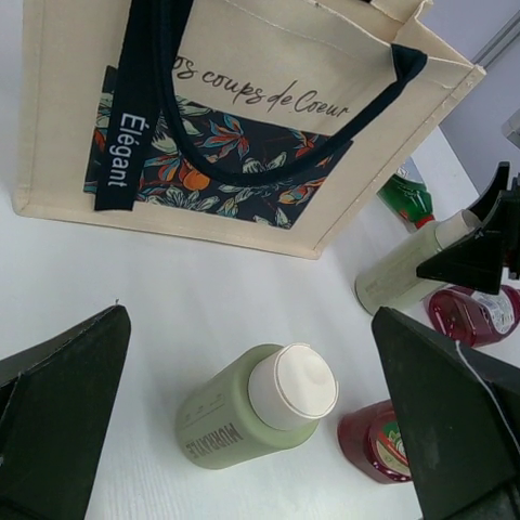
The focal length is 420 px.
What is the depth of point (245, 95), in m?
0.326
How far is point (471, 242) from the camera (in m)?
0.404
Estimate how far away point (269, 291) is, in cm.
47.4
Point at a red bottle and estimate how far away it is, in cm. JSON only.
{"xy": [369, 438], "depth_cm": 38.5}
